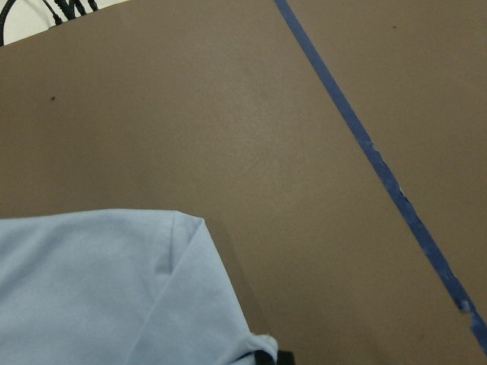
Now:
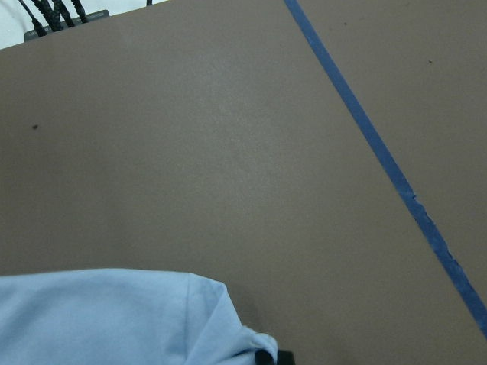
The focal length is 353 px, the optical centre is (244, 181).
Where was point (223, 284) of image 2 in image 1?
[203, 219]
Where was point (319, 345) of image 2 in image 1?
[283, 266]
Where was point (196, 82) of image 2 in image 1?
[184, 55]
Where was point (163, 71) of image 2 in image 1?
[157, 47]
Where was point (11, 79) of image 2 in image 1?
[33, 62]
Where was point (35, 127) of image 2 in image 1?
[53, 98]
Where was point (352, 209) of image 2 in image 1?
[318, 155]
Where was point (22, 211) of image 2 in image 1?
[43, 167]
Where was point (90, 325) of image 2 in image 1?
[96, 252]
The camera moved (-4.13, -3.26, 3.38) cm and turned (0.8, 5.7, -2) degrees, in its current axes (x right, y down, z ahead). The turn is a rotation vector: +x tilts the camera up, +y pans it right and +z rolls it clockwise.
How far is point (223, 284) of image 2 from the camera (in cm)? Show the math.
Same point in image 1: (203, 219)
Lens distortion: small
Without the rotation = (203, 219) rotated by (-0.8, -5.7, 2) degrees = (165, 223)
Shift in y = 223 - 284 = -61 px
Pixels from centre = 223 - 181 = 42 px
Depth = (focal length · move down - pixels from centre · move ahead) / shift = (353 · (-3.26) - 42 · 3.38) / (-61) = (-1150.78 - 141.96) / (-61) = -1292.74 / (-61) = 21.2 cm
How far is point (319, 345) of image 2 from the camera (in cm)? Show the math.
Same point in image 1: (283, 266)
Lens distortion: small
Without the rotation = (283, 266) rotated by (-0.8, -5.7, 2) degrees = (245, 271)
Shift in x = 245 - 319 = -74 px
Pixels from centre = 245 - 244 = 1 px
Depth = (focal length · move right - pixels from centre · move ahead) / shift = (353 · (-4.13) - 1 · 3.38) / (-74) = (-1457.89 - 3.38) / (-74) = -1461.27 / (-74) = 19.7 cm
